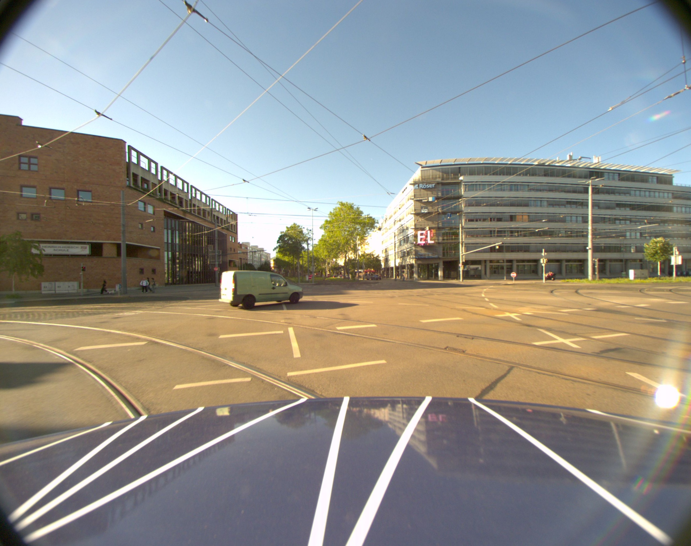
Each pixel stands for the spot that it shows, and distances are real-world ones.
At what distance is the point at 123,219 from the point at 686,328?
41004 mm

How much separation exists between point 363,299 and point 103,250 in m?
37.1

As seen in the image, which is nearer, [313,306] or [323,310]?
[323,310]

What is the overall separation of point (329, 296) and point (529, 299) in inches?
498

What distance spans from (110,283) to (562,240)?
81138mm

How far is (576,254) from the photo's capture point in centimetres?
5338

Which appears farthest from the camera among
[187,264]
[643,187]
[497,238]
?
[643,187]

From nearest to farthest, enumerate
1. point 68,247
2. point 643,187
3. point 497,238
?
point 68,247 → point 497,238 → point 643,187

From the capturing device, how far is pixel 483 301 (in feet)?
44.6

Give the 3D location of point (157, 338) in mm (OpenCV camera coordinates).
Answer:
(-5130, 1705, 6571)

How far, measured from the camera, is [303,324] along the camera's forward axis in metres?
8.16

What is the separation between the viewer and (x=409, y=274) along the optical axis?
59.9m

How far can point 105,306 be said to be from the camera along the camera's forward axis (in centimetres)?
1410

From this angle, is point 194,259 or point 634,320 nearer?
point 634,320

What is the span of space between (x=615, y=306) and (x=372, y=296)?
1246cm

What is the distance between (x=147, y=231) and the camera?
36.3 metres

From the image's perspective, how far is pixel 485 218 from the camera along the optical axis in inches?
2004

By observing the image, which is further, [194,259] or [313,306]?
[194,259]

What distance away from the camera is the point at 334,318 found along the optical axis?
359 inches

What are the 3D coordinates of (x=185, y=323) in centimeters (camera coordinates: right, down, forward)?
(-578, 172, 870)

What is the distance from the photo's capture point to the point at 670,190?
59009 millimetres

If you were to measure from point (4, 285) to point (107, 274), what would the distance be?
9556mm

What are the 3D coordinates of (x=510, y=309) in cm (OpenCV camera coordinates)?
(720, 147, 1065)
